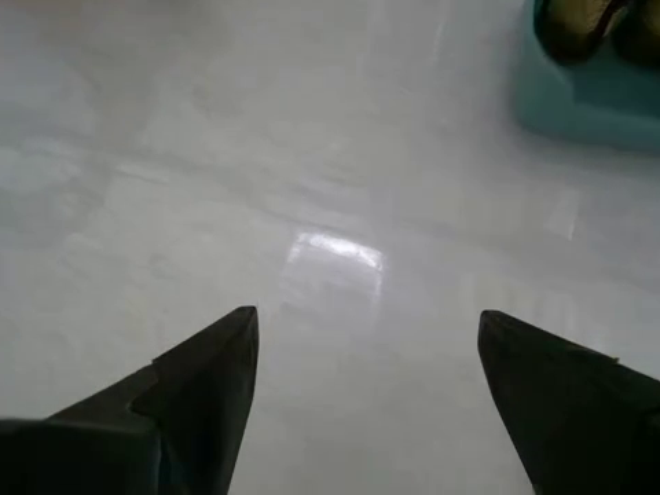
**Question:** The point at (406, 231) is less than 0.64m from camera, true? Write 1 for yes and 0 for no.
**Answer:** 1

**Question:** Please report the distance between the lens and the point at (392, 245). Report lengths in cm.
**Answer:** 30.1cm

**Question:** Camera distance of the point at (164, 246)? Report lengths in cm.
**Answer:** 31.3cm

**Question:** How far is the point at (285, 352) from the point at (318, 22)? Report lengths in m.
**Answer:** 0.256m

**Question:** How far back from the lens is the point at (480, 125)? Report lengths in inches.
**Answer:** 12.5in

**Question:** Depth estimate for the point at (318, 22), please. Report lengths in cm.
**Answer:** 35.0cm

